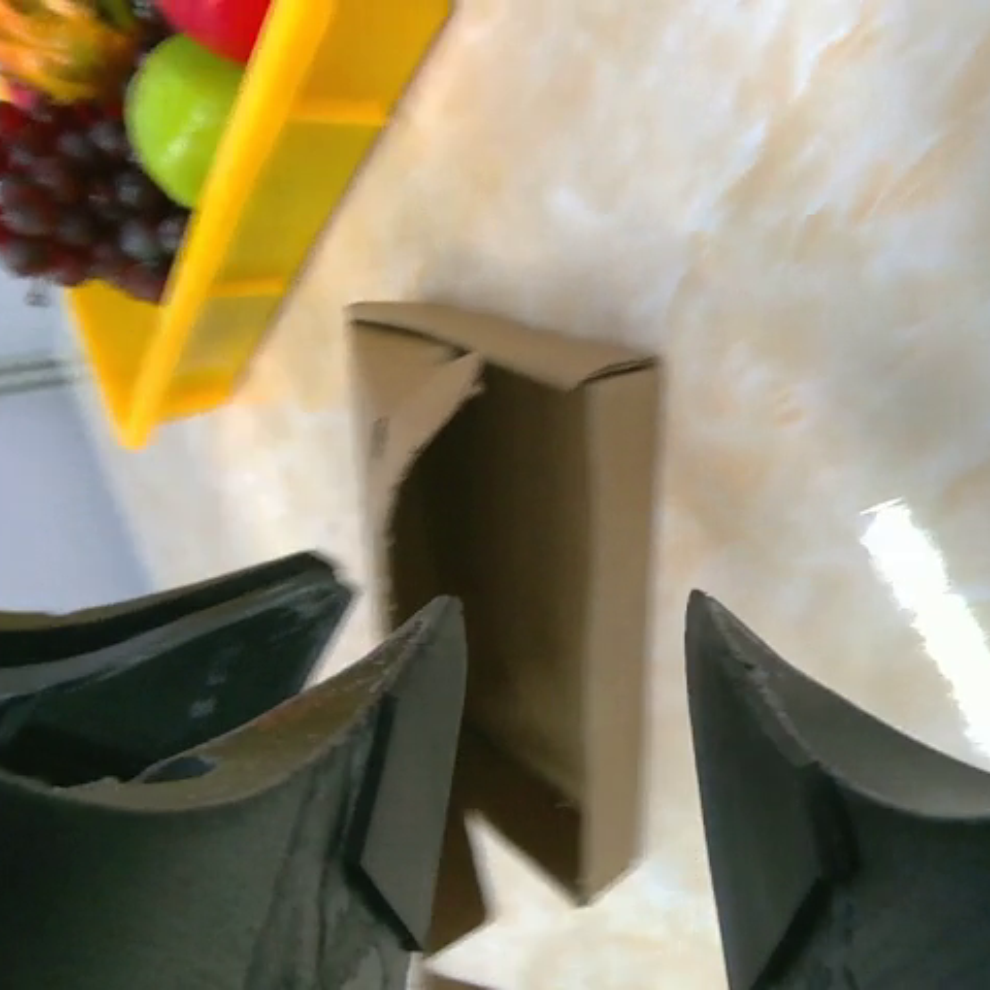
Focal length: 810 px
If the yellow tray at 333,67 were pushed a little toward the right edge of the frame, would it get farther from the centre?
no
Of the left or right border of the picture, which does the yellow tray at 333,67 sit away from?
right
